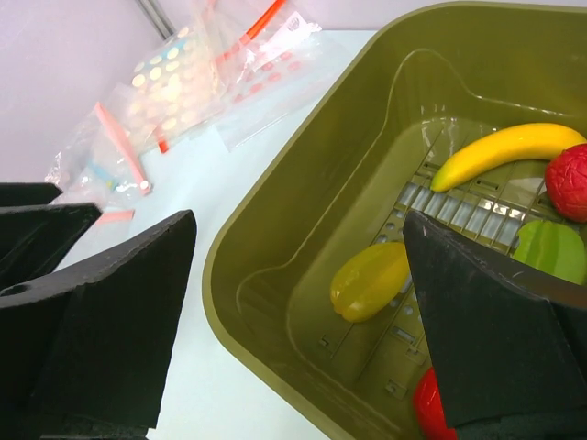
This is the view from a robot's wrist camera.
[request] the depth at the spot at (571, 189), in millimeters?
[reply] approximately 298 millimeters
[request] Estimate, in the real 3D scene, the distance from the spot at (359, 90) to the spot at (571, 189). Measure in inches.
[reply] approximately 8.0 inches
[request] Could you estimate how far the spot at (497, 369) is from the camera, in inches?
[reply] approximately 3.2 inches
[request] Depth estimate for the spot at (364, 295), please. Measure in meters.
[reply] approximately 0.317 meters
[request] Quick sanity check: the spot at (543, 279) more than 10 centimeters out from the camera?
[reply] no
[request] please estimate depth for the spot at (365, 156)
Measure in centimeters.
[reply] approximately 39.4 centimeters
